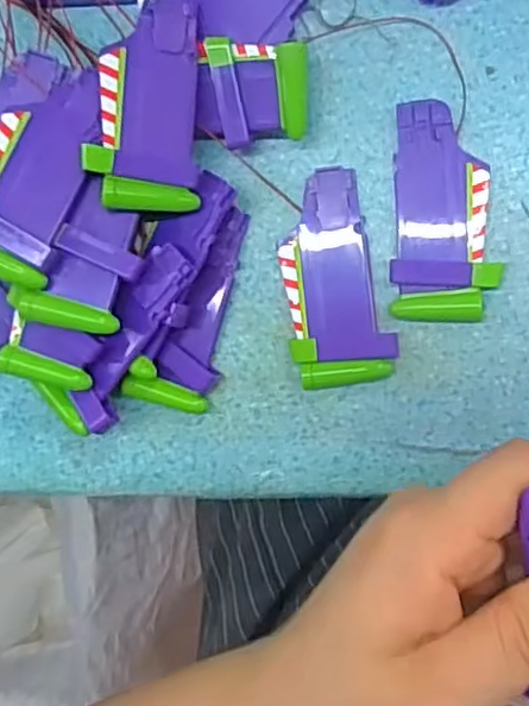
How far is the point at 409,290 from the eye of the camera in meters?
0.295

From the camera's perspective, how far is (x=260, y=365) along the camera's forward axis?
31.8 centimetres

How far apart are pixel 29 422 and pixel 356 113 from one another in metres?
0.204

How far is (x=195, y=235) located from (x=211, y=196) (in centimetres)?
1.7

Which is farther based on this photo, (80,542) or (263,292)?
(80,542)

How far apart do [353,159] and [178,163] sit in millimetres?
73

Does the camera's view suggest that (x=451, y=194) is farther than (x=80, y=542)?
No

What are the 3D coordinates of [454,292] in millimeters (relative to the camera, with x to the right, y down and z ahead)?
(78, -25, 287)

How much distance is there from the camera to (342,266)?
0.983 ft

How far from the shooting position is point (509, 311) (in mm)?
291

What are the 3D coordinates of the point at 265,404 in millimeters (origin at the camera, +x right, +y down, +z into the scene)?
(1, 21, 320)

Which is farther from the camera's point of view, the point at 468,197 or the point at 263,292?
the point at 263,292

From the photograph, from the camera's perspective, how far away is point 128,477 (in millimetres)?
338

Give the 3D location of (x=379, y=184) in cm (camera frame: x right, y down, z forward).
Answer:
(4.9, -7.2, 29.8)

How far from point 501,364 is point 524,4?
0.149 metres

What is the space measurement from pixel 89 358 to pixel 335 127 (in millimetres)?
141

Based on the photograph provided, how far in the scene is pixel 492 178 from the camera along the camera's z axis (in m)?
0.287

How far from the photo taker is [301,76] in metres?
0.280

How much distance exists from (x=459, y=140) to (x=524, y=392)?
108mm

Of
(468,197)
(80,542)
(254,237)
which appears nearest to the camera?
(468,197)

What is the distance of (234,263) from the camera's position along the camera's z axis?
1.021ft

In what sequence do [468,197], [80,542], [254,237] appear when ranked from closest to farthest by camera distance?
[468,197] → [254,237] → [80,542]

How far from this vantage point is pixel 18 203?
0.935ft
